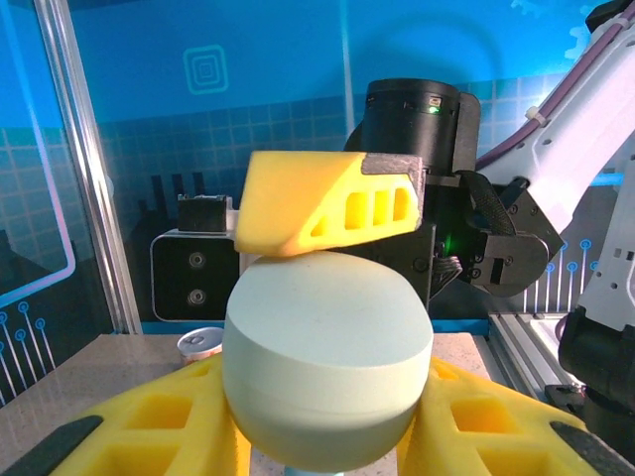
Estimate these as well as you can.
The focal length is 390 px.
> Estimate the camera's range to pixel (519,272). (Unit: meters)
Approximately 0.236m
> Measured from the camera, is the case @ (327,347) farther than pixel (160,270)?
Nope
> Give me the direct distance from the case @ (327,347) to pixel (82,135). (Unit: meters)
Approximately 0.795m
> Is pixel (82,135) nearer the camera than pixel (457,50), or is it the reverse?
Pixel (457,50)
